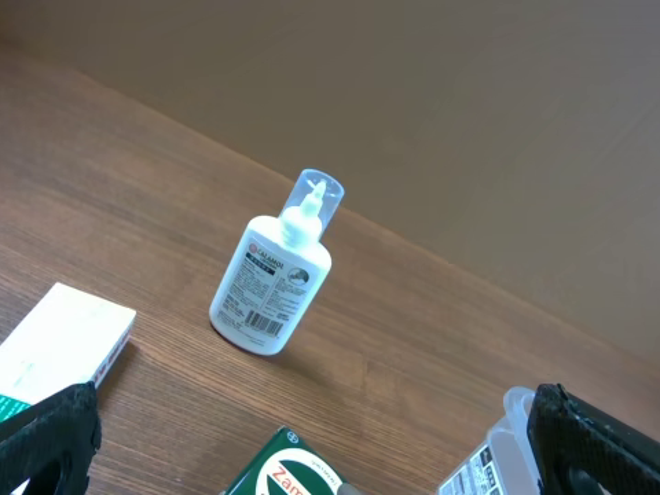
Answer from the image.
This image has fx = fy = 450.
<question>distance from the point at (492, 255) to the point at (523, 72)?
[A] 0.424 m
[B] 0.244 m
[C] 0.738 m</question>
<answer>B</answer>
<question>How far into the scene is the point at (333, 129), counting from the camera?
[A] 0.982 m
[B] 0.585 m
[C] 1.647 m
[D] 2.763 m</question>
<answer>B</answer>
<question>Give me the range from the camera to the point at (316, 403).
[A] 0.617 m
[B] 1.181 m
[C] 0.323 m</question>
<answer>C</answer>
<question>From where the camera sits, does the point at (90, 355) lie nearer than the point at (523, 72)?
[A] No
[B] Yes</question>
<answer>B</answer>
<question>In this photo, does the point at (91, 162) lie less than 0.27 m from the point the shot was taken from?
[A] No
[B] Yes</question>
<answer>A</answer>
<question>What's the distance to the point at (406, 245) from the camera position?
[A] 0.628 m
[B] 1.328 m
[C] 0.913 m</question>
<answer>A</answer>
